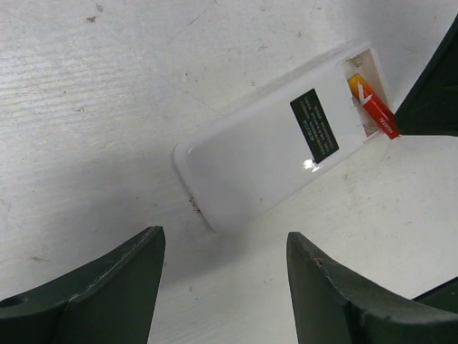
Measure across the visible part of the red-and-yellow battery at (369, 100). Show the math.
Real size ≈ 4.4 cm
Endpoints: (351, 78), (399, 136)
Size in pixels = √((399 − 351)² + (136 − 78)²) = 75 px
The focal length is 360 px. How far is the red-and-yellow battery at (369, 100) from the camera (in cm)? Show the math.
Distance = focal length × real size / size in pixels = 360 × 4.4 / 75 = 21.1 cm
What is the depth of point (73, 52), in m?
0.158
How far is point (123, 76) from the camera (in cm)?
16.7
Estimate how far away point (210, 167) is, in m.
0.174
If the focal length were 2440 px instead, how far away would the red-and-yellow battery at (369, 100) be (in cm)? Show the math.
Distance = focal length × real size / size in pixels = 2440 × 4.4 / 75 = 143.1 cm
